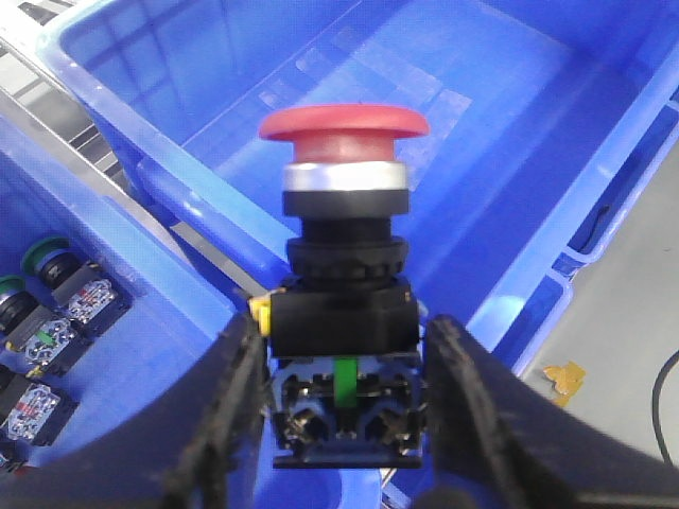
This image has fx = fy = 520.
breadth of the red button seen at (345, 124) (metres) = 0.01
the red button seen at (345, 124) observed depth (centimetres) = 10
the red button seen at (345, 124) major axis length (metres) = 0.04
